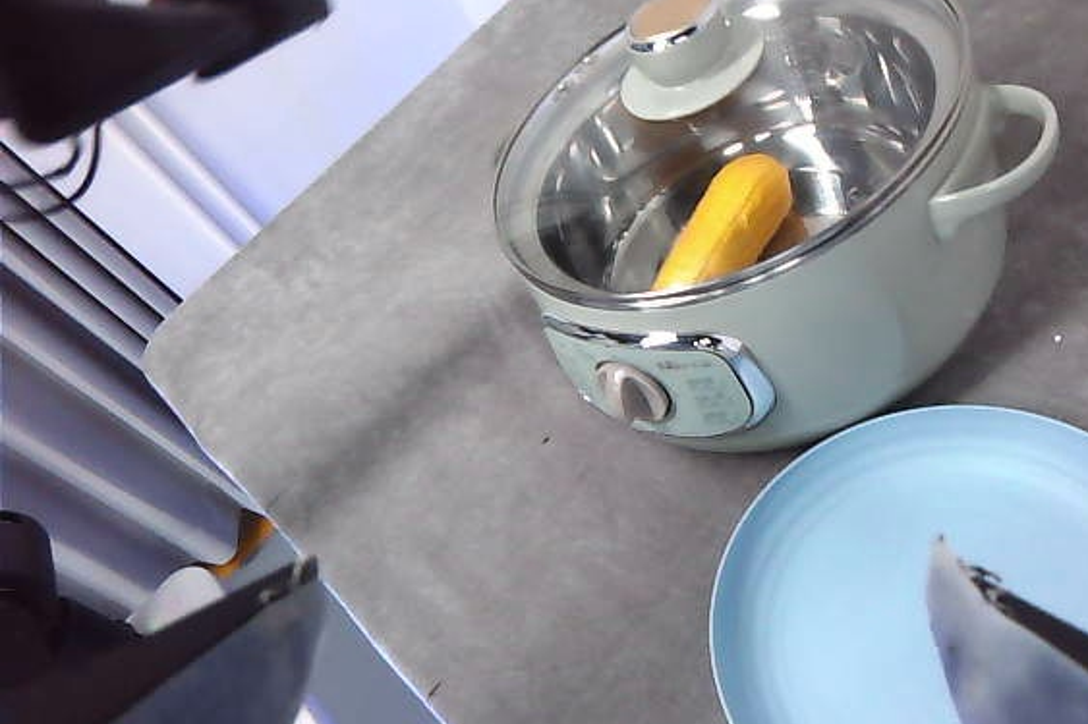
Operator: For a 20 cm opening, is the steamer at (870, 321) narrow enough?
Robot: no
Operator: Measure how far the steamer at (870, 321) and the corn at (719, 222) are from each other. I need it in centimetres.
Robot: Around 11.6 cm, point to point.
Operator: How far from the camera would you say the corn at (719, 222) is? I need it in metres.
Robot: It's 0.458 m away.
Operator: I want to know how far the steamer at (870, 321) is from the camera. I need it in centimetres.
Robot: It's 37.7 cm away.
